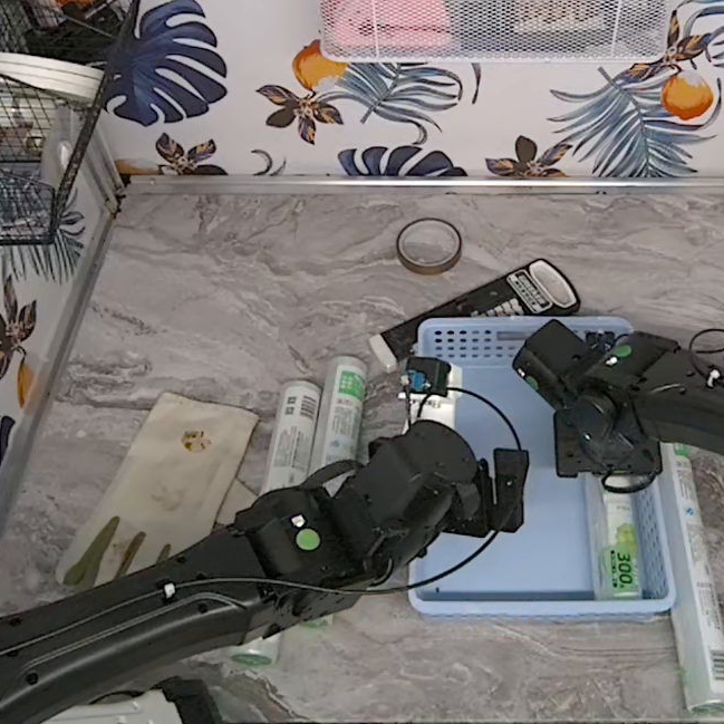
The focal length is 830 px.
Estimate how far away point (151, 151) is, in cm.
123.8
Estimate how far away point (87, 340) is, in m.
1.076
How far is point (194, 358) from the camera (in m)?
1.053
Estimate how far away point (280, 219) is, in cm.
119.9
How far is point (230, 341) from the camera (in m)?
1.064
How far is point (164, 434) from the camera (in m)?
0.972
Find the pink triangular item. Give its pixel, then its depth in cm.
(401, 7), 88.6 cm
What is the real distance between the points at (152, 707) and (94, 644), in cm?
21.9
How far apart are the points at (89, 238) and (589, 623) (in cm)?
88.0
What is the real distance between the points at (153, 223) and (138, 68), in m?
0.216
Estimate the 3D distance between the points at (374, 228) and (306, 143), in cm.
17.7
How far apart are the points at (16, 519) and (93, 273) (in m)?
0.376
